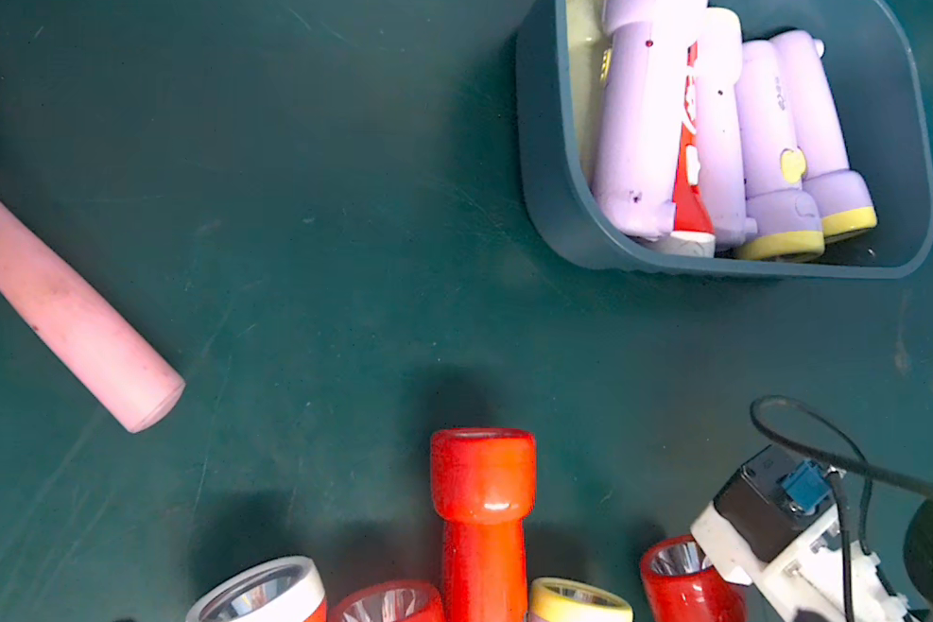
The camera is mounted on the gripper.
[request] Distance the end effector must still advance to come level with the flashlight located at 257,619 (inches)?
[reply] That'd be 3.0 in.
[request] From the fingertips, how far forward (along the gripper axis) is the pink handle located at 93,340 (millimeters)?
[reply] Roughly 124 mm.
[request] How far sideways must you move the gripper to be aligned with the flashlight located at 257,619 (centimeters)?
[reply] 6.9 cm left, approximately.
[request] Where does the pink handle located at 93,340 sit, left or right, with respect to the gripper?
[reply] Left, I think.
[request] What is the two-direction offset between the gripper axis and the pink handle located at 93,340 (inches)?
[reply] Move the gripper 5.1 in left and 1.4 in down.
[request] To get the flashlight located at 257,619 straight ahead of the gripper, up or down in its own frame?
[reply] To aim directly at the flashlight located at 257,619, the end effector must shift, in its own frame, down.
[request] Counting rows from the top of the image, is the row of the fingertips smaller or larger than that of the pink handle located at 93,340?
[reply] The row number is larger for the fingertips.
